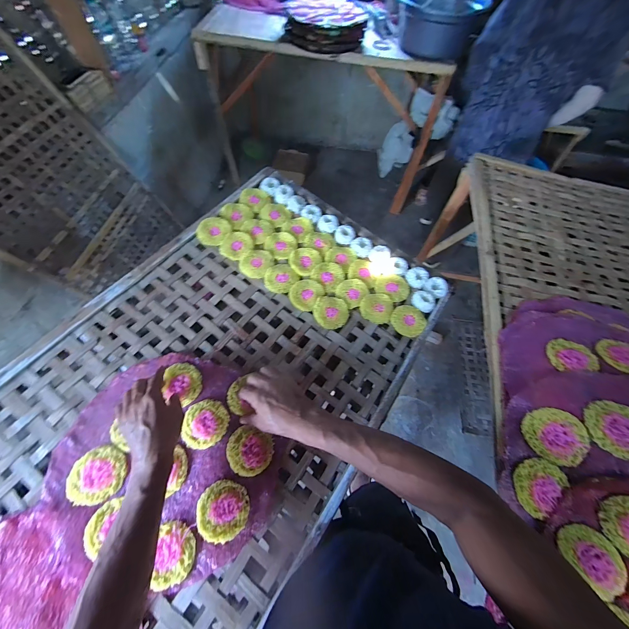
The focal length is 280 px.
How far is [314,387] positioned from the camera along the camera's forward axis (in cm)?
54.4

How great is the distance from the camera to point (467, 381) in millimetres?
1256

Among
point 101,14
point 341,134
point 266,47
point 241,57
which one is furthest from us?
point 341,134

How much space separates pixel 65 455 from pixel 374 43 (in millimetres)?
1918

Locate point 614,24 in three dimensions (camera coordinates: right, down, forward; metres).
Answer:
(0.976, -0.942, 0.913)

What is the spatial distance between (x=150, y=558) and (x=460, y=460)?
4.259ft

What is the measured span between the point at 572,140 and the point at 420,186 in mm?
827

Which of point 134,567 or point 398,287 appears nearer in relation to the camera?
point 134,567

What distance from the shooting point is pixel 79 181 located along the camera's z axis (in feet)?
3.454

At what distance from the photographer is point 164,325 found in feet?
1.878

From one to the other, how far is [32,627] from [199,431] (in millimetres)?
292

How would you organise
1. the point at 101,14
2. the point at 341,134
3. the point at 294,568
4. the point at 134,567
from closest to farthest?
the point at 134,567 < the point at 294,568 < the point at 101,14 < the point at 341,134

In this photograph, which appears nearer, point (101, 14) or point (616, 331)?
point (616, 331)

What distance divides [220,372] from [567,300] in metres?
0.737

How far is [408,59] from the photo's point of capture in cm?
139.1

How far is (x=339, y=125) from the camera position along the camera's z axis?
2.265m

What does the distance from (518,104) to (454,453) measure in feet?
4.860

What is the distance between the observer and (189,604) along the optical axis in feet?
1.278

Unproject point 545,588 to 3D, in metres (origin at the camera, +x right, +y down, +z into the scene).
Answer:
(0.184, 0.218, 0.223)

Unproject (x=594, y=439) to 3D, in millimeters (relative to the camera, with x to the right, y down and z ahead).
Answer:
(406, 181, 408)

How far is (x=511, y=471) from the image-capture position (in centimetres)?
42.8

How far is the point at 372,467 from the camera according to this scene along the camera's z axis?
0.372m
